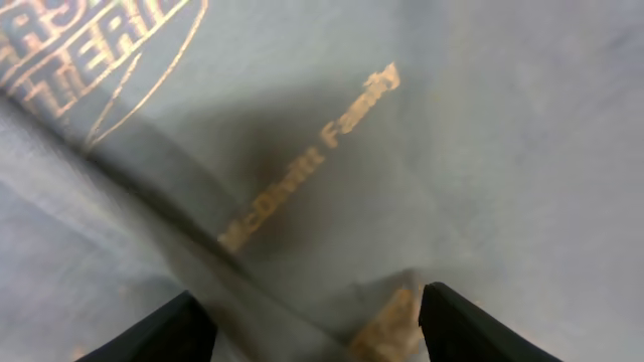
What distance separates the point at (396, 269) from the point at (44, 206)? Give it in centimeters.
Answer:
~10.6 centimetres
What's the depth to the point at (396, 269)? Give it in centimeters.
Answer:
~10.6 centimetres
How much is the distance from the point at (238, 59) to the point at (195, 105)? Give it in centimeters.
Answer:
~1.9 centimetres
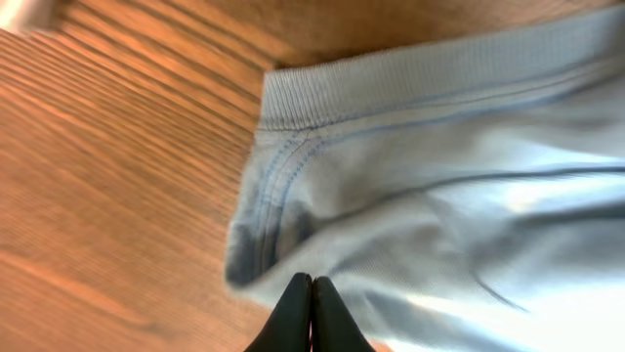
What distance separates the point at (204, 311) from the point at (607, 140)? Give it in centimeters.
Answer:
~17.2 centimetres
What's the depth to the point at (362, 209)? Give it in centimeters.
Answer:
~11.2 centimetres
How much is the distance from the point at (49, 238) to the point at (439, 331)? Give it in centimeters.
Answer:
~19.3 centimetres
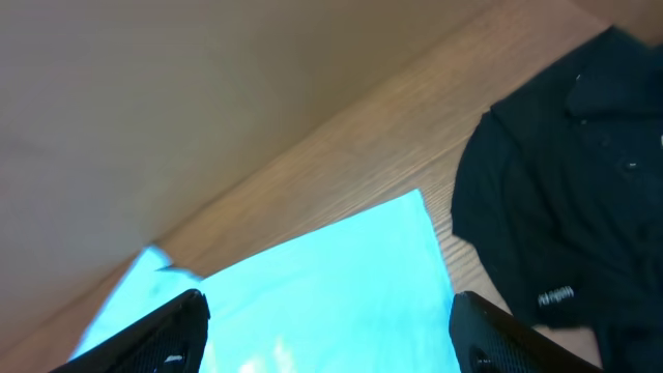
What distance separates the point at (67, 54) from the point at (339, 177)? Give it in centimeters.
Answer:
~37.3 centimetres
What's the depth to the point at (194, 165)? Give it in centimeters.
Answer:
~51.1 centimetres
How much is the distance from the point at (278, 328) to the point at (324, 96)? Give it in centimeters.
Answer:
~36.6 centimetres
